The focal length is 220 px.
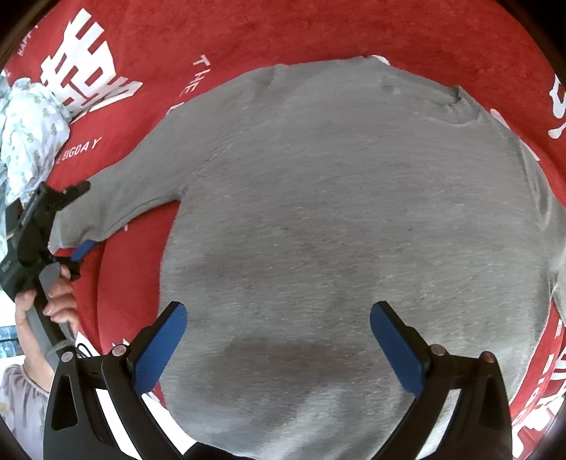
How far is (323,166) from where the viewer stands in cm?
15.3

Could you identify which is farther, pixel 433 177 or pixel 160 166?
pixel 160 166

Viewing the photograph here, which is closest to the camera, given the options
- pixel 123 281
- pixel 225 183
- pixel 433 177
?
pixel 433 177

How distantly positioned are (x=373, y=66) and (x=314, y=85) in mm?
86

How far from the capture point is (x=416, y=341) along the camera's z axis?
0.066 meters

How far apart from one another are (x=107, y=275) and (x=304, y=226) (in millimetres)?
269

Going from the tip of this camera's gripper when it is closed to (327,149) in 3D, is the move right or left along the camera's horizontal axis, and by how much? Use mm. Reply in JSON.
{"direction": "right", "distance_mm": 37}

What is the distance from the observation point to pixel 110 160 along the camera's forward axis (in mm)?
275

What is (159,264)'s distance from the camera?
0.657 ft

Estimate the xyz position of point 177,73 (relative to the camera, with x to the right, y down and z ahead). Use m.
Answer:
(-0.181, -0.302, 0.271)

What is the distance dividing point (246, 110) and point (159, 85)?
0.922 feet

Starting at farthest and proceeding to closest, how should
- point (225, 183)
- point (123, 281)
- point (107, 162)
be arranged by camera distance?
point (107, 162), point (123, 281), point (225, 183)

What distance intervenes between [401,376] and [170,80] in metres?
0.481

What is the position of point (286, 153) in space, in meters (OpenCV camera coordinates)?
(0.007, -0.070, 0.161)

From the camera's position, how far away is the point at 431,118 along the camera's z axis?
0.487ft

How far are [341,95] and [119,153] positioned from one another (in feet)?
1.145

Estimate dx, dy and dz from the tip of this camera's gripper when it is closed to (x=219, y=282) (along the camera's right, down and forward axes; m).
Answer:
(-0.043, -0.007, 0.022)

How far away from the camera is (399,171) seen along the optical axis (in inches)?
5.38

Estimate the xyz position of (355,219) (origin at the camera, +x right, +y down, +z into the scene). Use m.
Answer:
(0.052, -0.015, 0.138)

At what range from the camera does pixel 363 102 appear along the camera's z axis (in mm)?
162

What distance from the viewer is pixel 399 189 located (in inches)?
5.24

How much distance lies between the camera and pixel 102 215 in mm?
229

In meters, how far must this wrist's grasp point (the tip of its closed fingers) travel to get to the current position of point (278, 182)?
0.086

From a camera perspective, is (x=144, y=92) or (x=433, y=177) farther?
(x=144, y=92)

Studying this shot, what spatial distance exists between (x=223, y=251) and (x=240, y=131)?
10.9 centimetres

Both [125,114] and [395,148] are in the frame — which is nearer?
[395,148]

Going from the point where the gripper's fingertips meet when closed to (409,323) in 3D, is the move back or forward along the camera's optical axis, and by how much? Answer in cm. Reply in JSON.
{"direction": "back", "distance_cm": 2.6}
